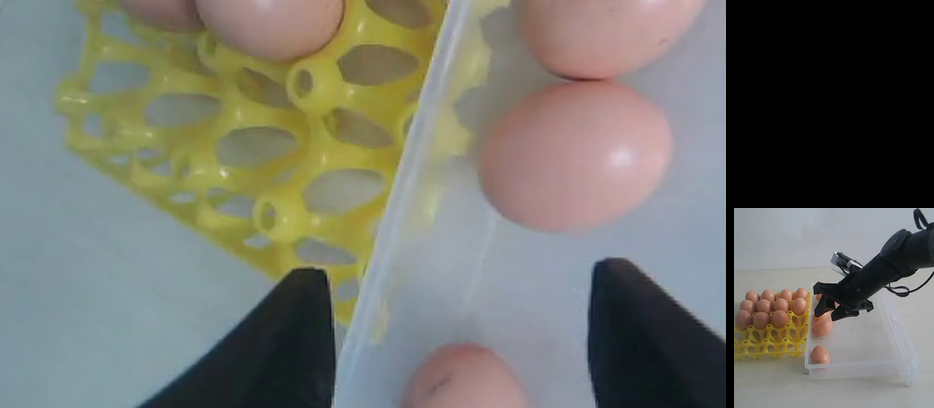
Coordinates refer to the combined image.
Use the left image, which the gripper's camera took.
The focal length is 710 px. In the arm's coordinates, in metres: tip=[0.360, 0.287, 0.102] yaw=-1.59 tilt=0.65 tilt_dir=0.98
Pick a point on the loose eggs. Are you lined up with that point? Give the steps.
Loose eggs: pixel (574, 155)
Going straight down, the gripper lands at: (653, 225)
Error right in the picture ≈ -0.010 m
Error up in the picture ≈ 0.023 m
Picture right, in the arm's axes = (cos(yaw), sin(yaw)) = (cos(-1.59), sin(-1.59)) = (-0.019, -1.000)
Picture up, in the arm's axes = (-sin(yaw), cos(yaw)) = (1.000, -0.019)
Move = error right · picture right + error up · picture up = -0.010 · (-0.019, -1.000) + 0.023 · (1.000, -0.019) = (0.023, 0.010) m
Target = tip + move = (0.360, 0.287) + (0.023, 0.010) = (0.383, 0.297) m
Distance to move = √(0.023² + 0.010²) = 0.025 m
Lined up (within 0.02 m)? 0.025 ≥ 0.02, so no
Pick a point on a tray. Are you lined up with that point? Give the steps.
Tray: pixel (265, 162)
Going straight down, the gripper lands at: (653, 225)
Error right in the picture ≈ -0.146 m
Error up in the picture ≈ 0.011 m
Picture right, in the arm's axes = (cos(yaw), sin(yaw)) = (cos(-1.59), sin(-1.59)) = (-0.019, -1.000)
Picture up, in the arm's axes = (-sin(yaw), cos(yaw)) = (1.000, -0.019)
Move = error right · picture right + error up · picture up = -0.146 · (-0.019, -1.000) + 0.011 · (1.000, -0.019) = (0.014, 0.146) m
Target = tip + move = (0.360, 0.287) + (0.014, 0.146) = (0.374, 0.433) m
Distance to move = √(0.014² + 0.146²) = 0.147 m
Lined up (within 0.02 m)? 0.147 ≥ 0.02, so no
